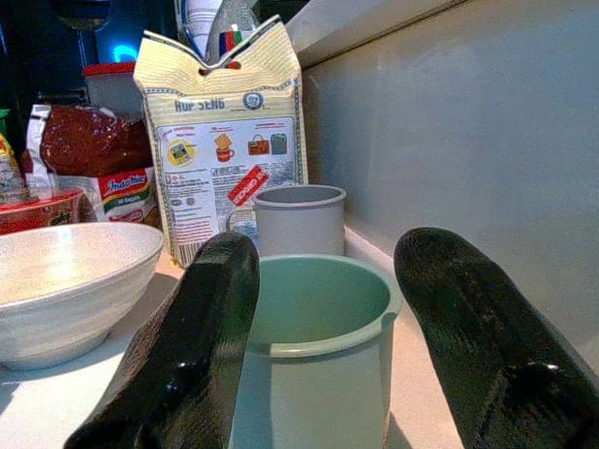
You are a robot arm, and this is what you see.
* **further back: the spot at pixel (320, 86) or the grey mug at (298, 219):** the spot at pixel (320, 86)
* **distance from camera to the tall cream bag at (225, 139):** 37cm
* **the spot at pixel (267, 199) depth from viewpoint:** 39cm
